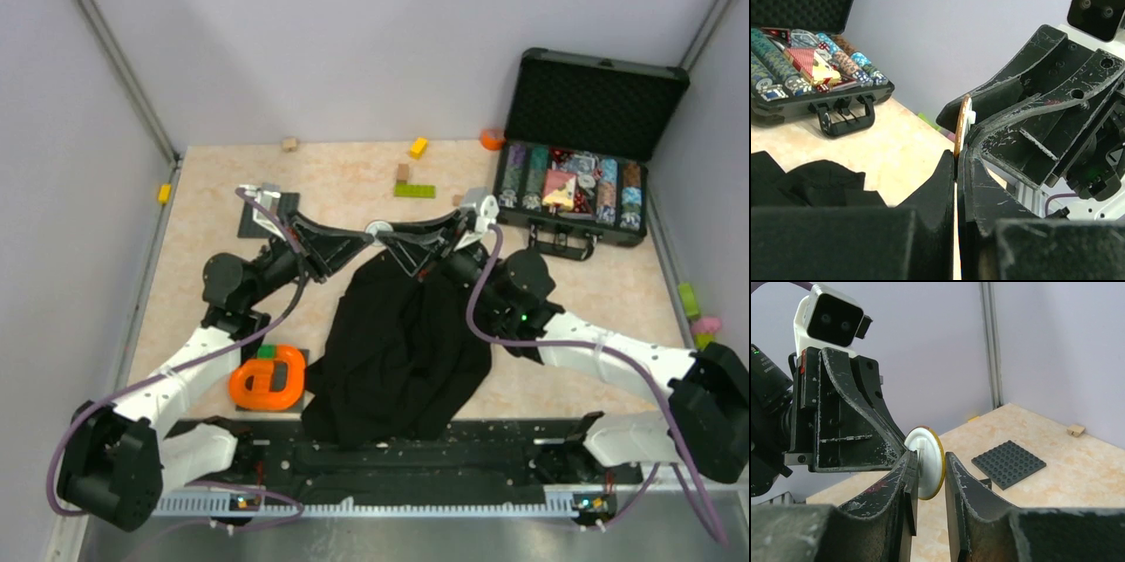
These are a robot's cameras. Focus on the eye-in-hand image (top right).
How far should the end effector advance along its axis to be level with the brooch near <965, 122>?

The brooch near <965, 122> is 18mm ahead.

